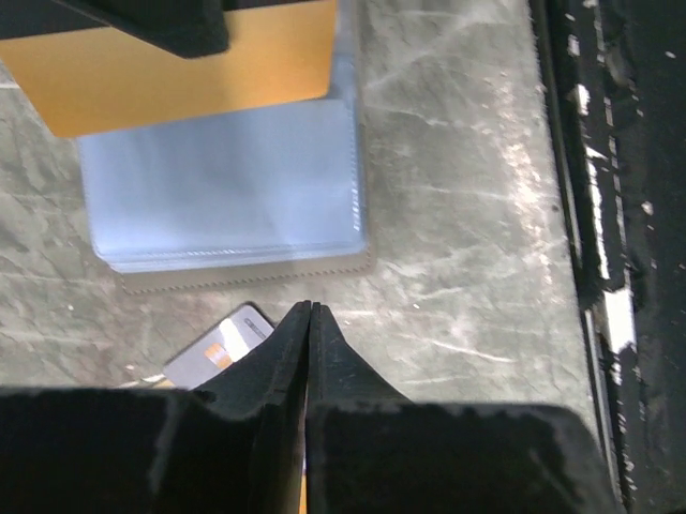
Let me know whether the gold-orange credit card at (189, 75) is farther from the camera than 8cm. yes
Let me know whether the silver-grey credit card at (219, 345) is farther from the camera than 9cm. yes
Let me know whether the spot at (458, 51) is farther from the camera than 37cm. no
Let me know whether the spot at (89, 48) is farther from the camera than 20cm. no
